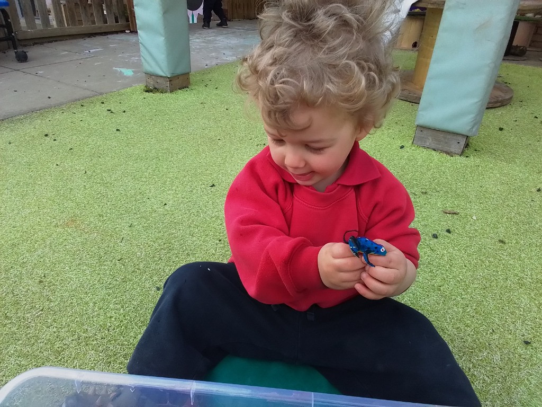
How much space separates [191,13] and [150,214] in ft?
9.36

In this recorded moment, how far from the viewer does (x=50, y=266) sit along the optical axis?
1235 millimetres

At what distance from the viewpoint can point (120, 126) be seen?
2.25 metres

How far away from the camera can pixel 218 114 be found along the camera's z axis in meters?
2.51

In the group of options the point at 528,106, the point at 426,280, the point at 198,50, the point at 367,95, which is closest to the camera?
the point at 367,95

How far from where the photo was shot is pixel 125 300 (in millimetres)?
1123

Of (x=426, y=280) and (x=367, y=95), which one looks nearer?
(x=367, y=95)

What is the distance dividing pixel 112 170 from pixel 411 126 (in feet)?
5.44

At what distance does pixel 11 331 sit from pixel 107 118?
1602 millimetres

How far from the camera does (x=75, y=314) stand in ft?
3.53

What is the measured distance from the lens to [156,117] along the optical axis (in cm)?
240

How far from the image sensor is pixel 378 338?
77 centimetres

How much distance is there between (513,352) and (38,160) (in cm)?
197

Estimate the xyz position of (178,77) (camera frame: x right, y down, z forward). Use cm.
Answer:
(-66, -90, 283)

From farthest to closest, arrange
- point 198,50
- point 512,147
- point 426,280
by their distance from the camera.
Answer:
point 198,50, point 512,147, point 426,280

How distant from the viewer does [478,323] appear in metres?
1.08

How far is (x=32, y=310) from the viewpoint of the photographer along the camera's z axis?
1081 millimetres

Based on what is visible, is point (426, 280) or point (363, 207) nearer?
point (363, 207)

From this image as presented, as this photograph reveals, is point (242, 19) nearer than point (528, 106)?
No

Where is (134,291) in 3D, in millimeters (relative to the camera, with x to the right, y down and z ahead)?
(-395, 254, 1155)

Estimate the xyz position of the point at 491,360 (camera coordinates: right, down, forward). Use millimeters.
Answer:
(544, 387, 984)

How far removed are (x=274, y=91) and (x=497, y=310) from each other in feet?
3.04

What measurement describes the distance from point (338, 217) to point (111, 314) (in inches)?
27.2
